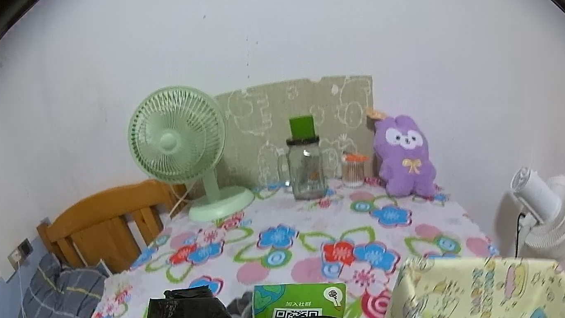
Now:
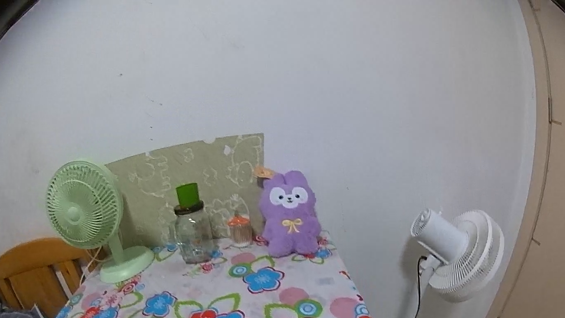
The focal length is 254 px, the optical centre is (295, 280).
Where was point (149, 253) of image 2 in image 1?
[248, 192]
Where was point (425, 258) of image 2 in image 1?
[523, 215]
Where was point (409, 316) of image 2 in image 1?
hidden
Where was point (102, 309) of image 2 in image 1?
[200, 246]
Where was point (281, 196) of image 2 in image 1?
[398, 137]
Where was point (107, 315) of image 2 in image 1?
[209, 251]
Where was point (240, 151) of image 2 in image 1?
[348, 92]
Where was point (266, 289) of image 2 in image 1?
[399, 224]
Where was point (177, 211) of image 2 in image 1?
[290, 143]
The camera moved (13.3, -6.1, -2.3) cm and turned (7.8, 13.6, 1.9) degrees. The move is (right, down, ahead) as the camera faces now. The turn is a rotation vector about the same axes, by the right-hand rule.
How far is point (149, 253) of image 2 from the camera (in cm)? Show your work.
Match in image 1: (248, 192)
Lens distortion: too large to triangulate
Estimated depth: about 60.8 cm
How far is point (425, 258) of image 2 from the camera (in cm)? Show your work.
Match in image 1: (523, 215)
Lens distortion: too large to triangulate
Estimated depth: about 66.1 cm
